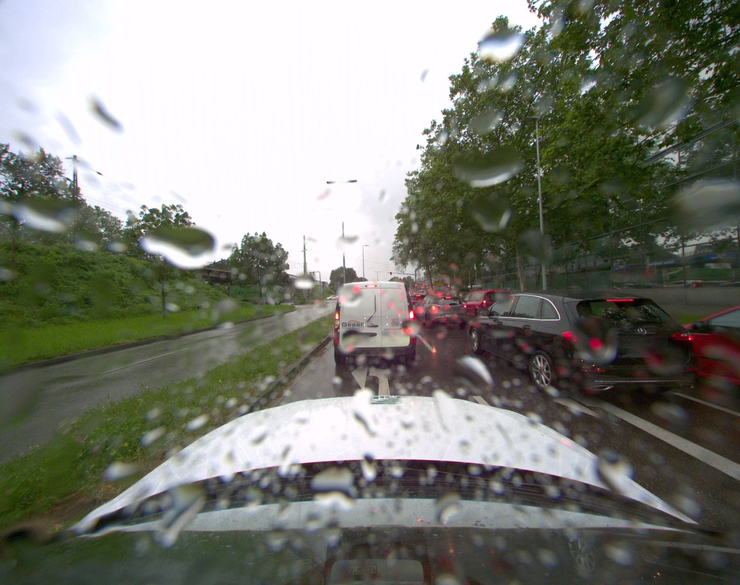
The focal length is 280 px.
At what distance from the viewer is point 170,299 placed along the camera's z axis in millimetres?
24423

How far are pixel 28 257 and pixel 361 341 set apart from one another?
26380mm

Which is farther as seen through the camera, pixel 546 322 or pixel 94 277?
pixel 94 277

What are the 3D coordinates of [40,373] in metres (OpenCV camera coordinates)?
(-9.78, 2.38, 8.07)

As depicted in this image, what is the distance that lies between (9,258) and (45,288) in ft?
12.1

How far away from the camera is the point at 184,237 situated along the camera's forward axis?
59.3 ft

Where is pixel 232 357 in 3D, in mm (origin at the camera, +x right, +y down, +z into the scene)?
(-3407, 1563, 6602)

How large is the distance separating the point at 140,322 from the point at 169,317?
203 cm

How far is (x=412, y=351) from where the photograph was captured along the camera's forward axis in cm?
554

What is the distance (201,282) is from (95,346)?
2903 centimetres

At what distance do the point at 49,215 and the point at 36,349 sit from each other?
42.2ft

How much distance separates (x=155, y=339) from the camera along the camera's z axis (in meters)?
12.0

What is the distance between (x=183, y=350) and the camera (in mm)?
9334

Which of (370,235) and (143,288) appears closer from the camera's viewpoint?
(370,235)

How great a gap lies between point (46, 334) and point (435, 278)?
130 ft

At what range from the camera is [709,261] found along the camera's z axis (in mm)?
15328

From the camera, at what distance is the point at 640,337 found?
354 cm

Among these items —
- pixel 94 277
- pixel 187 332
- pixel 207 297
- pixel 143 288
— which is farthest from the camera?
pixel 207 297

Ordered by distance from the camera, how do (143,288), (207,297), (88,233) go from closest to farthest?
(143,288)
(207,297)
(88,233)

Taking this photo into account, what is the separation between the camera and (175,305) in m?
23.6

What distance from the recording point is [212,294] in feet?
103

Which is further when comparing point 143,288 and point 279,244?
point 279,244

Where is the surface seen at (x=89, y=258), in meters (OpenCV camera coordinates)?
(-22.57, -2.50, 21.84)
